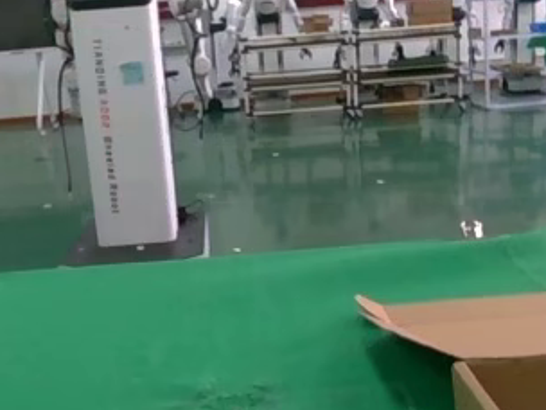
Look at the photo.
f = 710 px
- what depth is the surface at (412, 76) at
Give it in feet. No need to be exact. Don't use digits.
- Twenty feet
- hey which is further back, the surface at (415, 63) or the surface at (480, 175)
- The surface at (415, 63)
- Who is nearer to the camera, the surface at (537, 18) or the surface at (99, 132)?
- The surface at (99, 132)
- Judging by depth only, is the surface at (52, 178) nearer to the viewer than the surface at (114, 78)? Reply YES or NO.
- NO
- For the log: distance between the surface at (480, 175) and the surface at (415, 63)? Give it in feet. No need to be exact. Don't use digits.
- Seven feet
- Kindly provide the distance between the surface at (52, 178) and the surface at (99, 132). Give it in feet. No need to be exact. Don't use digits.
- Eight feet
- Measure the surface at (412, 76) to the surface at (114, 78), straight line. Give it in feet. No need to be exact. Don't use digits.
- Twelve feet
